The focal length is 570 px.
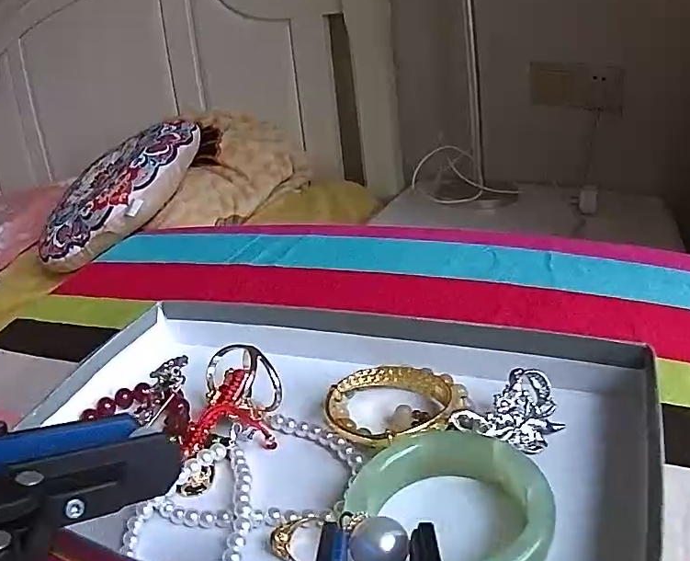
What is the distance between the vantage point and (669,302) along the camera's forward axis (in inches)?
13.31

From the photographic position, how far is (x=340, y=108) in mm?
1146

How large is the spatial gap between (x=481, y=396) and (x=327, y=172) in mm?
1002

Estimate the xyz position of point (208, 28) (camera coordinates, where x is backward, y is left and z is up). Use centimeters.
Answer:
(-116.4, 30.5, 58.0)

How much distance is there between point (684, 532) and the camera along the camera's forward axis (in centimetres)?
17.8

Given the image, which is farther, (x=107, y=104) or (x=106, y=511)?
(x=107, y=104)

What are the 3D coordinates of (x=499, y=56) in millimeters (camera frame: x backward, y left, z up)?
(-1001, -282, 441)

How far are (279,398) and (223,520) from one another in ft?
0.229

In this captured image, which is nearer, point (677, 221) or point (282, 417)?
point (282, 417)

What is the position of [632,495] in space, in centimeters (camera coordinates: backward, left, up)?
(-18.9, -11.3, -8.0)

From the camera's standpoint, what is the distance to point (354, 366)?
1.001 ft

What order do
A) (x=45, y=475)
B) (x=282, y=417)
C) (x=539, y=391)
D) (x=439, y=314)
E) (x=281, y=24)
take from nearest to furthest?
(x=45, y=475) → (x=539, y=391) → (x=282, y=417) → (x=439, y=314) → (x=281, y=24)

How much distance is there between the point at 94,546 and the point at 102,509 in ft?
0.236

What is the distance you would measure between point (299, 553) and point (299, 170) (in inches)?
40.92

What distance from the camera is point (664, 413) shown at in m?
0.243

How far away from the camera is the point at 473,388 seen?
0.273m

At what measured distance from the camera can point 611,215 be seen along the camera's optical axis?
889mm

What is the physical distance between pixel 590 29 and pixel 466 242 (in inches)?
28.35

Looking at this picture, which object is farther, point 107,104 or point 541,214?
point 107,104

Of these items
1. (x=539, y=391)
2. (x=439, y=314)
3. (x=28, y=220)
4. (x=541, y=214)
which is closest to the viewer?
(x=539, y=391)

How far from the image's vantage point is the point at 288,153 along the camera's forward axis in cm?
116.3

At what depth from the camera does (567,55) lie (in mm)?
947

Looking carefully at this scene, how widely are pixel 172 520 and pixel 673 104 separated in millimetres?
1056
